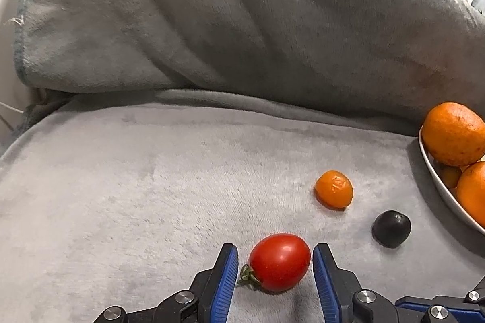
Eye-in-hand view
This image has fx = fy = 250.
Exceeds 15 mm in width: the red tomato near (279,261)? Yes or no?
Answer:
yes
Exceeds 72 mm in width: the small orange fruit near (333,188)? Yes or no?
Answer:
no
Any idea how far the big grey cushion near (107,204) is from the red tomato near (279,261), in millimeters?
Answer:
118
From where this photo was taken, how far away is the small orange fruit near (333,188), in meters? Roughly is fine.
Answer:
0.17
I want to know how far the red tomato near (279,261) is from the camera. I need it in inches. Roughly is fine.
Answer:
5
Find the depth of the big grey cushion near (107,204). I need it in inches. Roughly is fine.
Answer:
5
